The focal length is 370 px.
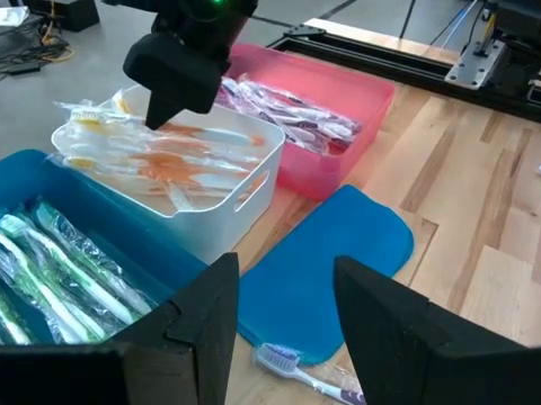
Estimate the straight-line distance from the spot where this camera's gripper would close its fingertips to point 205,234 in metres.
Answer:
0.193

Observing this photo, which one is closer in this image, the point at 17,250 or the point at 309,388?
the point at 309,388

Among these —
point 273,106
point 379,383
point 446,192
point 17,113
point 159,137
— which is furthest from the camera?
point 17,113

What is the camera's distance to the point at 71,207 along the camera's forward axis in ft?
1.120

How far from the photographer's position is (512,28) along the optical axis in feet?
1.595

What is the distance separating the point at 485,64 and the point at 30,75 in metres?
2.708

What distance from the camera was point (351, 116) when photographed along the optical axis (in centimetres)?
49.8

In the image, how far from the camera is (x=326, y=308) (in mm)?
307

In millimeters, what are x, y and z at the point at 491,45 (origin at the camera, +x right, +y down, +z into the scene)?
(346, -246, 586)

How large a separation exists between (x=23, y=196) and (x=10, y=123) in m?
2.077

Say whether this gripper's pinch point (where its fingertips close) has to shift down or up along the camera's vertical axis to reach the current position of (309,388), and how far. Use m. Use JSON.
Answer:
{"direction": "down", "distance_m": 0.114}

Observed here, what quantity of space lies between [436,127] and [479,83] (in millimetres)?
117

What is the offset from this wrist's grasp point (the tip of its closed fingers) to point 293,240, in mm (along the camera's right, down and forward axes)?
(17, 17, 247)

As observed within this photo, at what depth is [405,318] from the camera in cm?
6.9

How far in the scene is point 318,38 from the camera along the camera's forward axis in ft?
2.248

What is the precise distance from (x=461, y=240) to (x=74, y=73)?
2682mm

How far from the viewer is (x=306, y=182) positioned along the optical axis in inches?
15.29

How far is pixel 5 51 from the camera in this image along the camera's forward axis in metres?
2.530

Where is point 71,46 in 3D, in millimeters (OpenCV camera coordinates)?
(-1506, -1182, 2684)

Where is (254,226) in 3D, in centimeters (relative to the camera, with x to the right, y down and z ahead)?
(-1.7, 2.4, 37.0)

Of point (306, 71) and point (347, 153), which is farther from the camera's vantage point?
point (306, 71)

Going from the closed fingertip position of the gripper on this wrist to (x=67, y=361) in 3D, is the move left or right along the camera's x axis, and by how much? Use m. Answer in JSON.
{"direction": "left", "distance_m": 0.025}

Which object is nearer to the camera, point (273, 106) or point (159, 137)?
point (159, 137)

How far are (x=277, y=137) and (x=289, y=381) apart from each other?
20.9 cm

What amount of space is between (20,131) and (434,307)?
7.722 ft

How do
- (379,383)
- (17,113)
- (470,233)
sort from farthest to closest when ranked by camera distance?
(17,113) → (470,233) → (379,383)

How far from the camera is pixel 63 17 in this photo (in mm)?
2808
